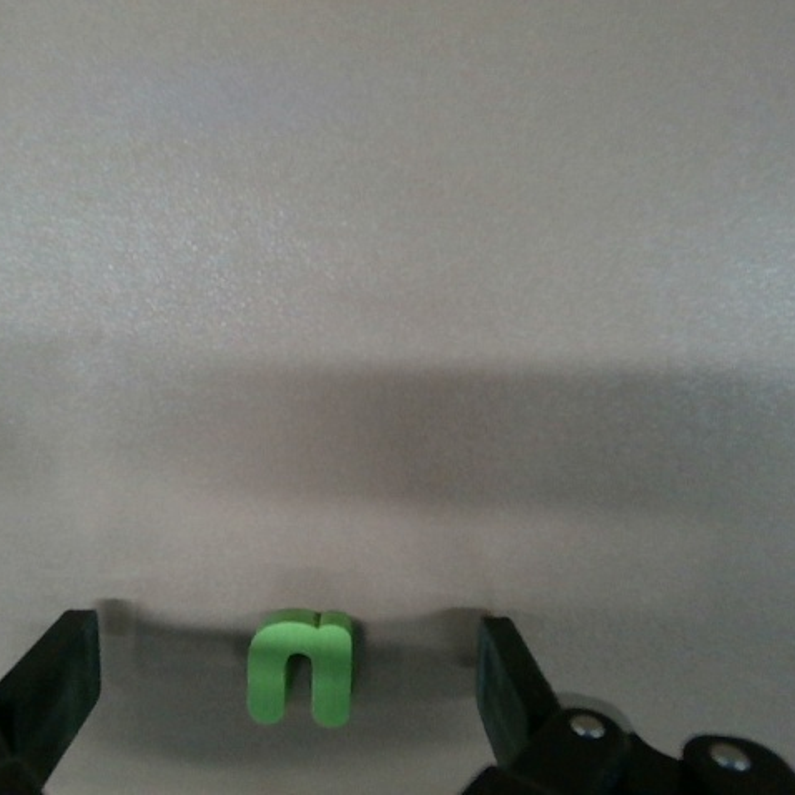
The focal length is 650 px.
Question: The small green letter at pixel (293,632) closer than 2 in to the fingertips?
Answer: yes

